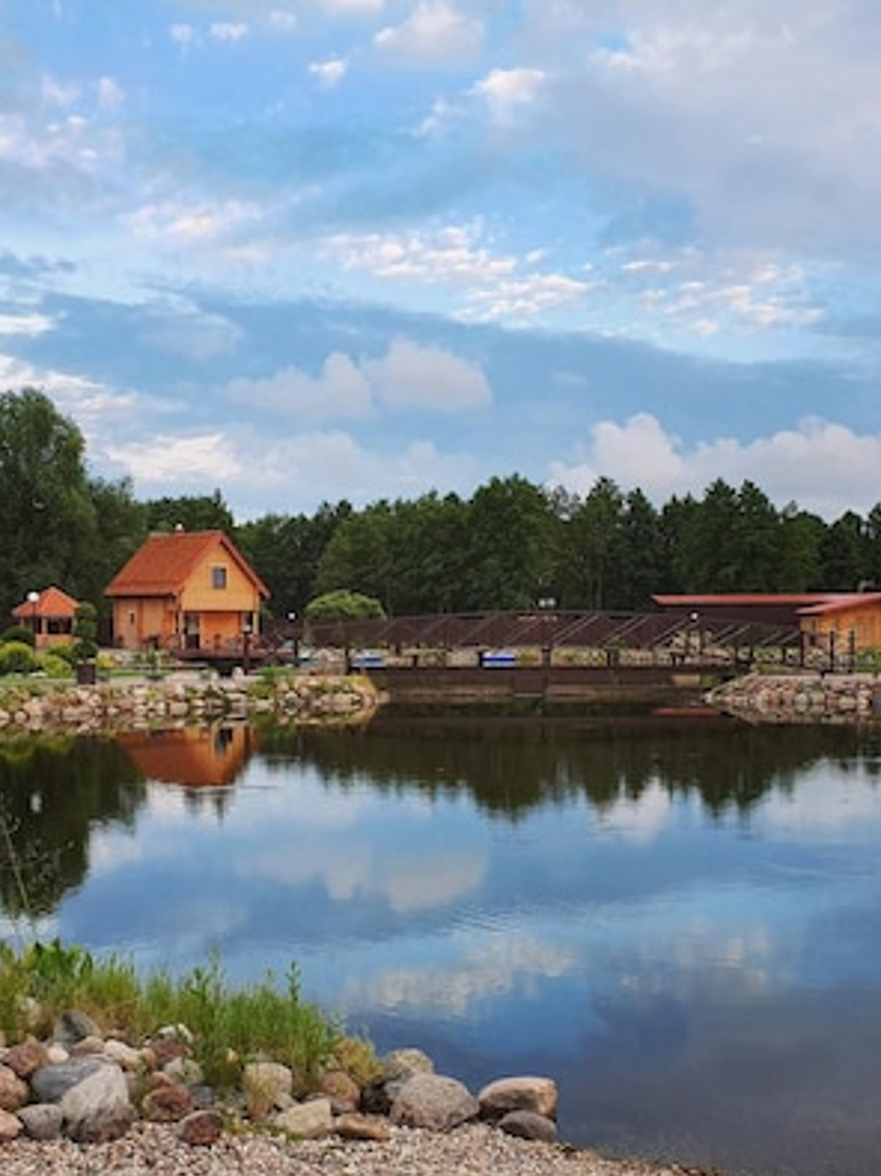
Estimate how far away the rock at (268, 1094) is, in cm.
707.0
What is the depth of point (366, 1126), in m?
6.797
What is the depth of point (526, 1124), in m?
7.434
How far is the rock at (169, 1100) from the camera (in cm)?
665.2
